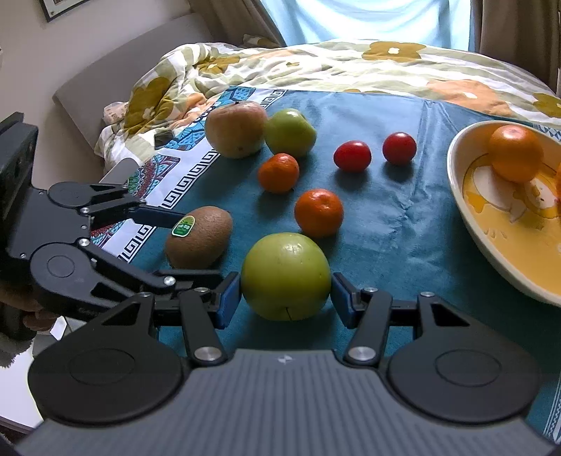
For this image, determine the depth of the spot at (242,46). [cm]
146.6

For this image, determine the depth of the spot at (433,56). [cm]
75.6

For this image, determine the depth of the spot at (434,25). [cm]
92.3

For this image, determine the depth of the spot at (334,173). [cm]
24.3

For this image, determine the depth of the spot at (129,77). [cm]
102.5

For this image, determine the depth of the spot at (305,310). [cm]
12.7

